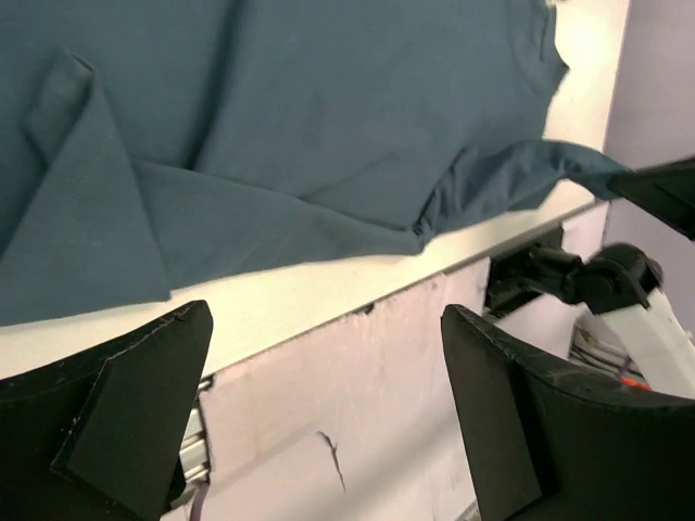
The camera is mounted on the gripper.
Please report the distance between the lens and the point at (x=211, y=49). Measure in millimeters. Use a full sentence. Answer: The point at (x=211, y=49) is at a depth of 248 millimeters.
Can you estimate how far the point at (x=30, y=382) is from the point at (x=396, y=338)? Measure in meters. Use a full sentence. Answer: In the real scene, the point at (x=396, y=338) and the point at (x=30, y=382) are separated by 0.393 meters, point to point.
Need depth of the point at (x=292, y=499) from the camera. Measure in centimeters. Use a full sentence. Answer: Seen from the camera, the point at (x=292, y=499) lies at a depth of 41.7 centimeters.
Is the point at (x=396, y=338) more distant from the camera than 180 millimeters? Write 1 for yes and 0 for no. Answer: 1
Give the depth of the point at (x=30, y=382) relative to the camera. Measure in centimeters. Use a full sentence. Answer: The point at (x=30, y=382) has a depth from the camera of 7.8 centimeters.
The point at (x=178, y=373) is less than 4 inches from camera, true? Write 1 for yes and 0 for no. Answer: 0
